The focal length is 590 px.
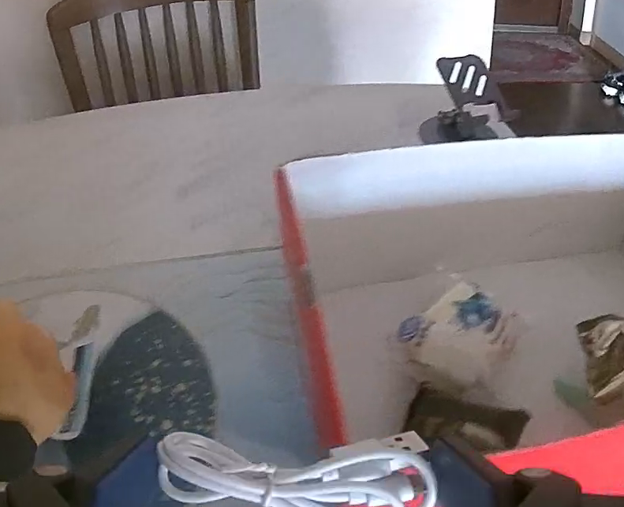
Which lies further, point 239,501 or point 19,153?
point 19,153

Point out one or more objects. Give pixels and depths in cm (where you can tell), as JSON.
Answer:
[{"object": "coiled white USB cable", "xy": [278, 474]}, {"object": "phone stand", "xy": [468, 100], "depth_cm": 52.8}, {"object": "crumpled white packet", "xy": [457, 333], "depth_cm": 32.4}]

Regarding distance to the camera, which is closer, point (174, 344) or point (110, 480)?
point (110, 480)

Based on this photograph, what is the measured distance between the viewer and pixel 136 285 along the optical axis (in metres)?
0.436

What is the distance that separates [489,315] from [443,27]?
1128 millimetres

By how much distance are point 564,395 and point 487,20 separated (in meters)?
1.169

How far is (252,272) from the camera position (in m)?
0.441

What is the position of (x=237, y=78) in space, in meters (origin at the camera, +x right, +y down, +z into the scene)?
(-0.164, -0.391, 1.265)

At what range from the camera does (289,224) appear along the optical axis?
0.321m

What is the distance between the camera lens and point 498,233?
41.0 cm

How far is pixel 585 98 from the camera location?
2.294 m

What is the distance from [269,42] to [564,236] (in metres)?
1.012

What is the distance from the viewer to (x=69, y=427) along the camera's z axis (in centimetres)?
32.5

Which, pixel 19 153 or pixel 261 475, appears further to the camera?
pixel 19 153

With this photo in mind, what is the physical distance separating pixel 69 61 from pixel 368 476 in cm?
125.8

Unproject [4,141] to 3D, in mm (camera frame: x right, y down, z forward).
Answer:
(-371, -143, 639)

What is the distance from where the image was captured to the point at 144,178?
0.549m

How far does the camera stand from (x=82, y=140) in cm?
61.7
